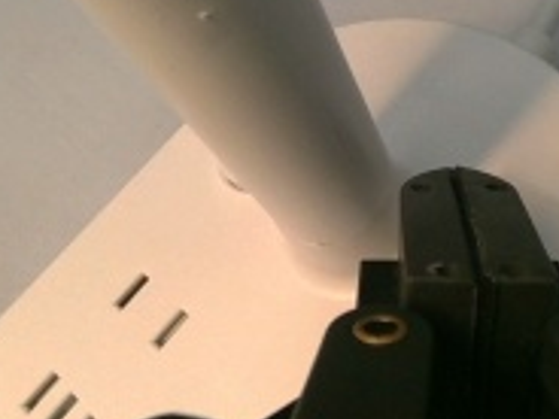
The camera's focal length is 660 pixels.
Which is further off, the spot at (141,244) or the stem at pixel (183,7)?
spot at (141,244)
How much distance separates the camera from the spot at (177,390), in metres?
0.123
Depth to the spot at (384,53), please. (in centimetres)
13.9
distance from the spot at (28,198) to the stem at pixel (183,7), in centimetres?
15.3
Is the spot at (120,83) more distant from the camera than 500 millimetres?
No.
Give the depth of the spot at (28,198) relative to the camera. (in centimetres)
20.1
